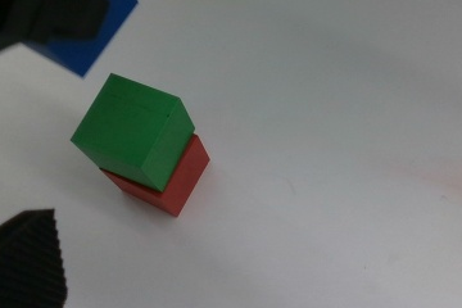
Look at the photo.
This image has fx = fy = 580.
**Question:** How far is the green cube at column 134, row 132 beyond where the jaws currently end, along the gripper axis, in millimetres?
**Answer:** 209 mm

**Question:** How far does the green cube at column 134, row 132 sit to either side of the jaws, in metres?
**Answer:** Left 0.084 m

